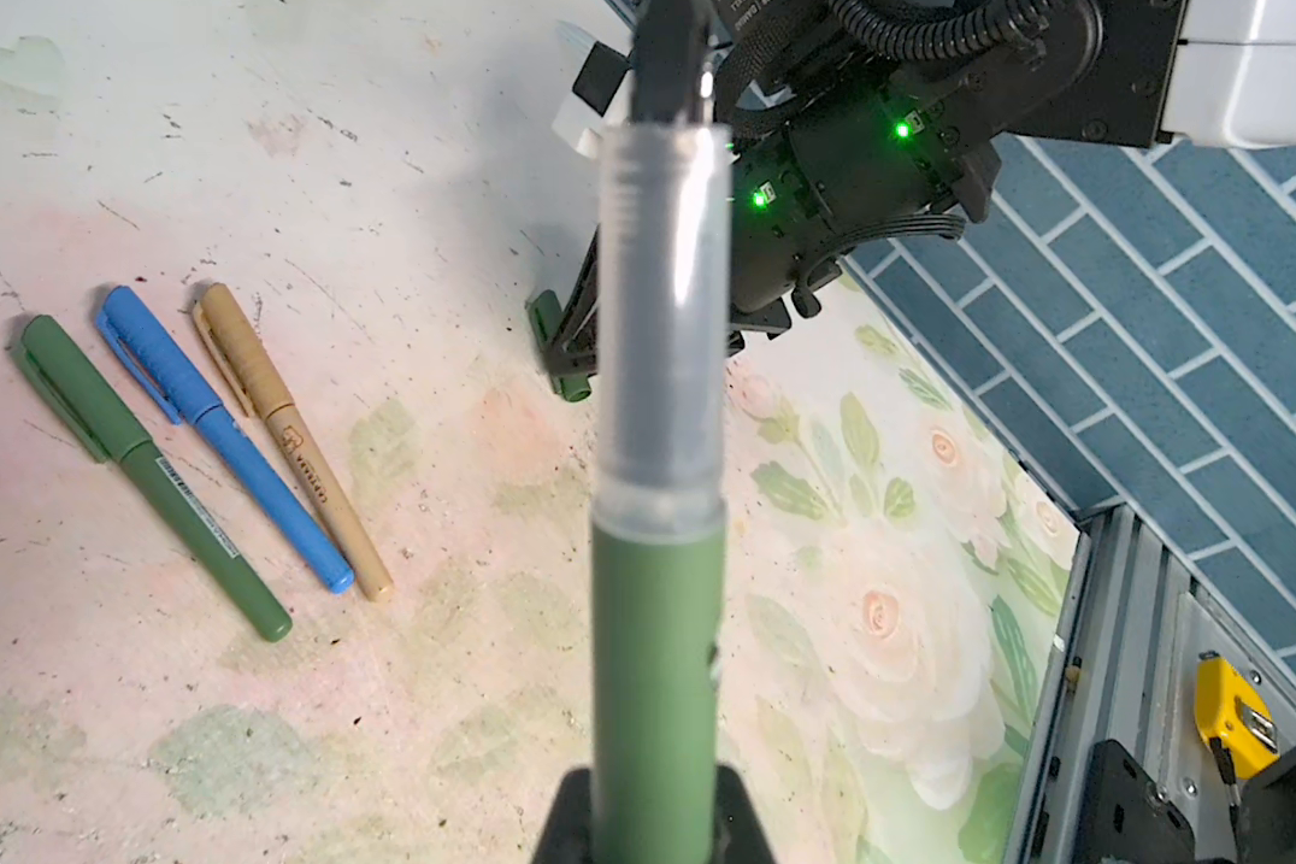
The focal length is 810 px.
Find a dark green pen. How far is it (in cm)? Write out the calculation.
Position in the image: (52, 359)
Edge pixels: (24, 329), (281, 638)
Span in pixels = √((281 − 24)² + (638 − 329)²) = 402 px
True span ≈ 13.5 cm
Distance = focal length × true span ÷ span in pixels = 810 × 13.5 ÷ 402 = 27.2 cm
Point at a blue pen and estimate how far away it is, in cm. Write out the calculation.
Position in the image: (133, 329)
Edge pixels: (104, 298), (343, 592)
Span in pixels = √((343 − 104)² + (592 − 298)²) = 379 px
True span ≈ 13.5 cm
Distance = focal length × true span ÷ span in pixels = 810 × 13.5 ÷ 379 = 28.9 cm
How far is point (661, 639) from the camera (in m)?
0.067
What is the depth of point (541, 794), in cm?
30.1
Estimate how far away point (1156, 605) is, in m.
0.570
